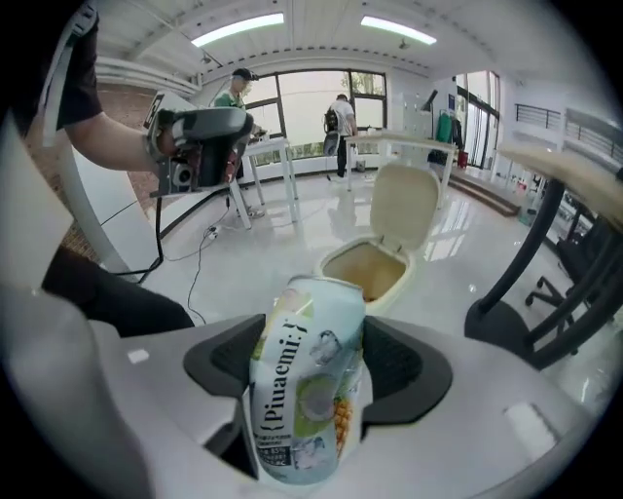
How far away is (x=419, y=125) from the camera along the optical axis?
2.32 meters

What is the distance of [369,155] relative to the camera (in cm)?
313.2

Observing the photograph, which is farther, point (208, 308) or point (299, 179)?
point (299, 179)

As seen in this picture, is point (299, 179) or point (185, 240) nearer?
point (185, 240)

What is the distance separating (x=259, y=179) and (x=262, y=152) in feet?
8.11

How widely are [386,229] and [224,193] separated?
141.64 inches

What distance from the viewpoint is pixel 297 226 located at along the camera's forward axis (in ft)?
4.47

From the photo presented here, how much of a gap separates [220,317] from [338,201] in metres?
1.67

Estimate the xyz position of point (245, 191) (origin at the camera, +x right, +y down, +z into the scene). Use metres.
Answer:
(-1.512, -1.136, 2.883)

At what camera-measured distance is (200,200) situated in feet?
7.93

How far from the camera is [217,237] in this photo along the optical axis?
1361mm

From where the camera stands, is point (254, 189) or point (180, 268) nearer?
point (180, 268)

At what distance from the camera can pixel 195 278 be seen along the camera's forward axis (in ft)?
3.03

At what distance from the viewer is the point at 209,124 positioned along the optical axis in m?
0.10

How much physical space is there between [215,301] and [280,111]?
3.84 meters

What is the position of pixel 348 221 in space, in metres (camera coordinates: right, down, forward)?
(0.302, -0.212, 1.354)

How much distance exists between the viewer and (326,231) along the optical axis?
1.25m
